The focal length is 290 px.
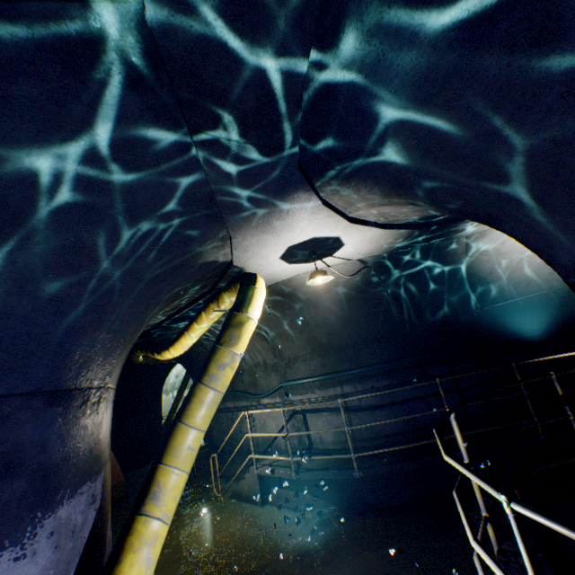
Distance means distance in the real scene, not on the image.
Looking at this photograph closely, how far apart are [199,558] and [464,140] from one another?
24.6ft

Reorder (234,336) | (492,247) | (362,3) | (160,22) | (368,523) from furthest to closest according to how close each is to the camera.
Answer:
(492,247) > (368,523) > (234,336) > (362,3) > (160,22)

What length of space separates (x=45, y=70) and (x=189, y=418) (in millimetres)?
3235

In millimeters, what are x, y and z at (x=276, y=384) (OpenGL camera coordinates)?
(-320, -2779, -8195)

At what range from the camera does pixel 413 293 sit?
6715 mm

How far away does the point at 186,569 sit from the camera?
4883mm

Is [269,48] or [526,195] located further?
[526,195]

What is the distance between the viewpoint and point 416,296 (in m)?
6.74

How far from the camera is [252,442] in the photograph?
669cm

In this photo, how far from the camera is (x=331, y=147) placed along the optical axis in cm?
257

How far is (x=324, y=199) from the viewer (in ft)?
11.5

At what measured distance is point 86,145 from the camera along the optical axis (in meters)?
1.86

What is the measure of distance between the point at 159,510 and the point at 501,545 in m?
3.30

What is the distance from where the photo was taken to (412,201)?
3.25 meters

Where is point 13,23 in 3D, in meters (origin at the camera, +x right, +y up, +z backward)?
(-1.19, 1.15, -1.25)

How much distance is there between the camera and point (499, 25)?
4.84 ft

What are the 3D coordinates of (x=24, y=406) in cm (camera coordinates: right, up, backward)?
(-204, -92, -223)

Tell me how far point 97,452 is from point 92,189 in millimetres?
2745

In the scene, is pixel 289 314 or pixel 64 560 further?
pixel 289 314

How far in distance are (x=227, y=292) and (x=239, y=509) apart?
5407 millimetres

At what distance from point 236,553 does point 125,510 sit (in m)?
5.39

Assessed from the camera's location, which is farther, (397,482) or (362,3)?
(397,482)

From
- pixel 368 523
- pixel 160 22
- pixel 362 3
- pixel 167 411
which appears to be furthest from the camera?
pixel 167 411
